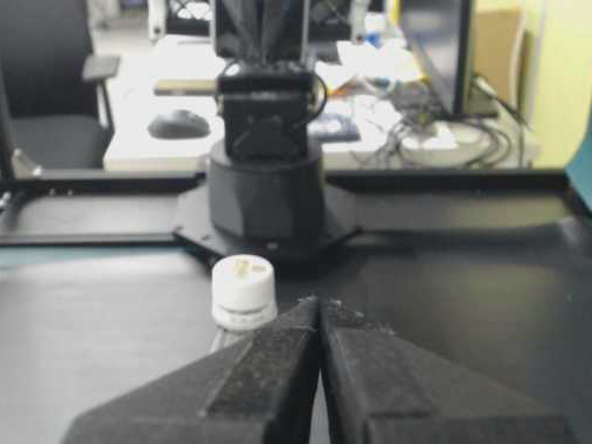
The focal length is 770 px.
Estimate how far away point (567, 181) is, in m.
0.969
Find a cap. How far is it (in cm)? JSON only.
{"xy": [242, 292], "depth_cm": 37.2}
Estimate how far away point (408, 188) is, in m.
0.977
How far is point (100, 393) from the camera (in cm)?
61.7
